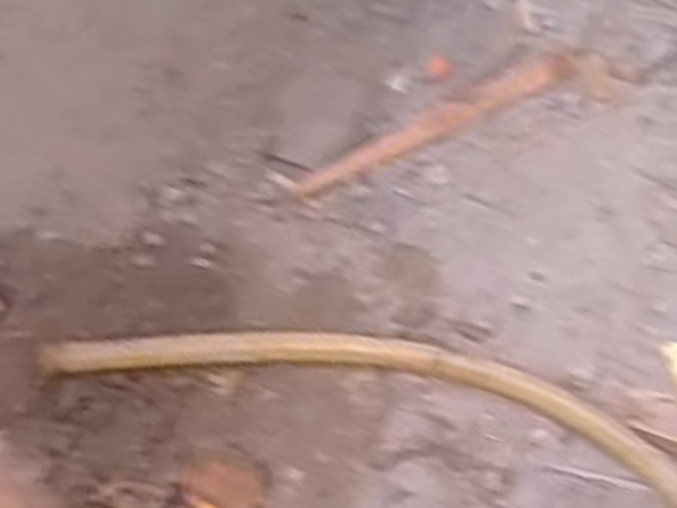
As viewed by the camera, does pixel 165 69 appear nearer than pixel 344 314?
No

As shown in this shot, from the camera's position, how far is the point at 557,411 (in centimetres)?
78.5

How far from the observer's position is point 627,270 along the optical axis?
2.787 ft

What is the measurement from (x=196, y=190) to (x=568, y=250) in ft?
0.96

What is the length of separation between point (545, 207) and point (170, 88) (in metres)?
0.33

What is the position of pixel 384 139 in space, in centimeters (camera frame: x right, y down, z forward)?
(3.7, -9.2, 94.4)

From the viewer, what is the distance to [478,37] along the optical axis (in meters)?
1.00

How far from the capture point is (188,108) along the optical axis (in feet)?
3.21

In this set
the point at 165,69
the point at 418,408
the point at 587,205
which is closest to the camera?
the point at 418,408

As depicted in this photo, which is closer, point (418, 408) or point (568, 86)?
point (418, 408)

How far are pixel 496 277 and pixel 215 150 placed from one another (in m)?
0.26

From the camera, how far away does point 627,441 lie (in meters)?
0.76

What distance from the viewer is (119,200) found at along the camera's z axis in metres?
0.93

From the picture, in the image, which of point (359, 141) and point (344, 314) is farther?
point (359, 141)

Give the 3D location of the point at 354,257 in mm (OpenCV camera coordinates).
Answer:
(13, 2, 882)

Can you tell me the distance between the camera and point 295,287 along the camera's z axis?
0.87 m

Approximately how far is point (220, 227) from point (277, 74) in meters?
0.16

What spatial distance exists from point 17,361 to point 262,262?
0.599 ft

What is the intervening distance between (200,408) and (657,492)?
1.018 ft

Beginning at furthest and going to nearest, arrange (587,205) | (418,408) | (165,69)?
(165,69)
(587,205)
(418,408)

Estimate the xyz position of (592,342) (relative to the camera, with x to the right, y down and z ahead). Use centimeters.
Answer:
(17.9, 6.3, 81.8)

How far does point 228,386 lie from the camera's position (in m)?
0.83

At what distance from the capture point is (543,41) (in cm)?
99.0
